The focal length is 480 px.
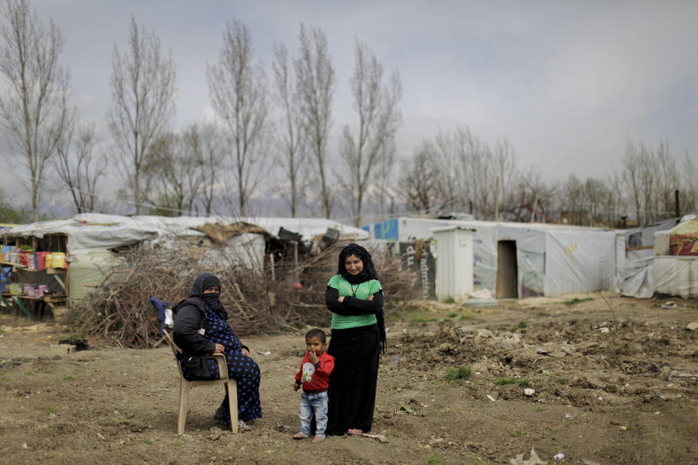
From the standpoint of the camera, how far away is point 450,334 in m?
7.80

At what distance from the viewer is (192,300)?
3865 millimetres

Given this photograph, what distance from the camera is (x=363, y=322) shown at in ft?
12.7

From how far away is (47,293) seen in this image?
1108 centimetres

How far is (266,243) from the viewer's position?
516 inches

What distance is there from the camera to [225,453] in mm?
3439

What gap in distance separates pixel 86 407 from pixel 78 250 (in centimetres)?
699

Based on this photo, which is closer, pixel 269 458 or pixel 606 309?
pixel 269 458

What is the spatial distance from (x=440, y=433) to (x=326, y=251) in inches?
301

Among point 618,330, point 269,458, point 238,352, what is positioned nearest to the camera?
point 269,458

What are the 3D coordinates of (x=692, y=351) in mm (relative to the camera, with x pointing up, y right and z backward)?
(-1571, 4541, -6344)

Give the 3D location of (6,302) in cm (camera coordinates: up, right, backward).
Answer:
(-191, -930, -1305)

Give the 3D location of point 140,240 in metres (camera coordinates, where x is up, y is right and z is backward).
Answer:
(-0.18, -5.01, -11.55)

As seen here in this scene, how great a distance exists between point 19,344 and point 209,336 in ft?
21.8

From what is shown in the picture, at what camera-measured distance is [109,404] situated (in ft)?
16.4

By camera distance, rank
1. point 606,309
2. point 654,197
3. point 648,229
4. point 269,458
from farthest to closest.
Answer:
point 654,197 > point 648,229 > point 606,309 > point 269,458

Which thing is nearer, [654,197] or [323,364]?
[323,364]

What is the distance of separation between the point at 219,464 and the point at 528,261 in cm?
1529

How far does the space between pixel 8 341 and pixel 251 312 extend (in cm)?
445

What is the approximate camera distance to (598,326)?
8445 mm

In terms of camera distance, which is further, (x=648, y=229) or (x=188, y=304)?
(x=648, y=229)

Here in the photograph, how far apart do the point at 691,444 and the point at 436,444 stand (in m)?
1.83

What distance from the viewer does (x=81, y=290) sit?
10.1m
